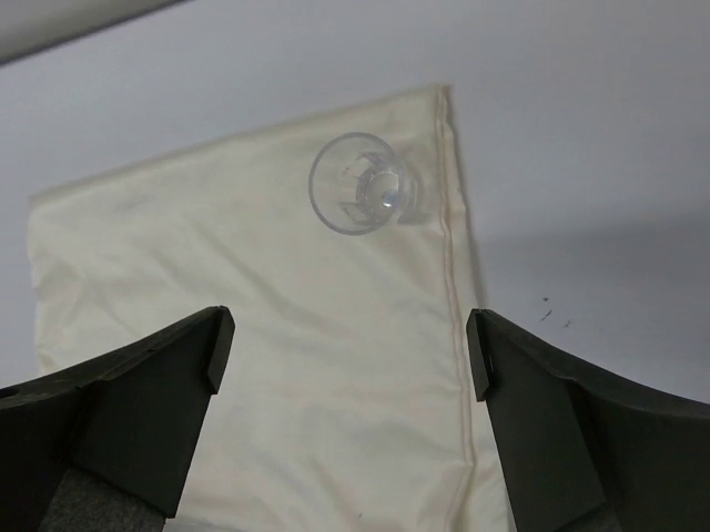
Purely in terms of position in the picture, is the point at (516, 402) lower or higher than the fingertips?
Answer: lower
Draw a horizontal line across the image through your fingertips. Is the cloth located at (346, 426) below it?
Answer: yes
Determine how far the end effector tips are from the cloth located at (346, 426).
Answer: 9.3 in
